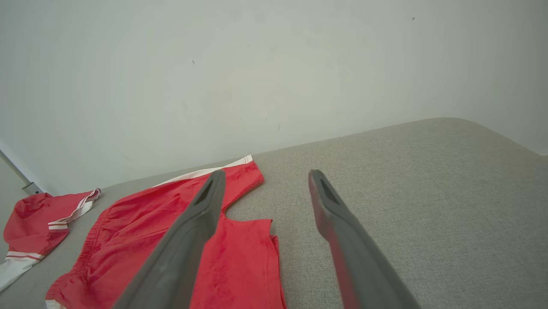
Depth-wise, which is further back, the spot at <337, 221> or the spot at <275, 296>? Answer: The spot at <275, 296>
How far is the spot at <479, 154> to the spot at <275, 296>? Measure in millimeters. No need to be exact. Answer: About 377 mm
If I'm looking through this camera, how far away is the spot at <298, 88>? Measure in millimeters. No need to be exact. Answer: About 581 mm
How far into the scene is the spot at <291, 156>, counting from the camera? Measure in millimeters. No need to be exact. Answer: About 450 mm
